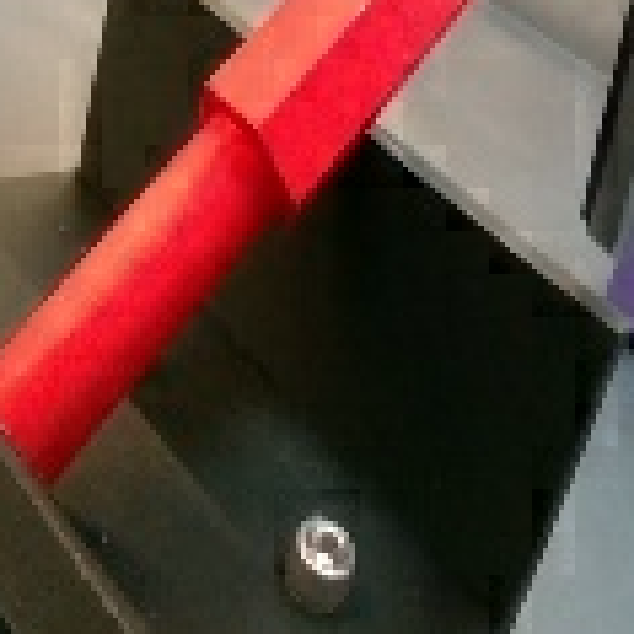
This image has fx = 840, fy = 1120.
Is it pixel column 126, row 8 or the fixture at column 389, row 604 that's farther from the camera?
pixel column 126, row 8
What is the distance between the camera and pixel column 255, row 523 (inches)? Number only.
5.3
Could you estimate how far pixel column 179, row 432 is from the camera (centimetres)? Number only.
14.3
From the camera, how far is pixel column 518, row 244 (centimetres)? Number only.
12.9
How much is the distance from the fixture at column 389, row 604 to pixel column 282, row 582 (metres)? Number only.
0.017
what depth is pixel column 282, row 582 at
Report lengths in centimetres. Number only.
12.8
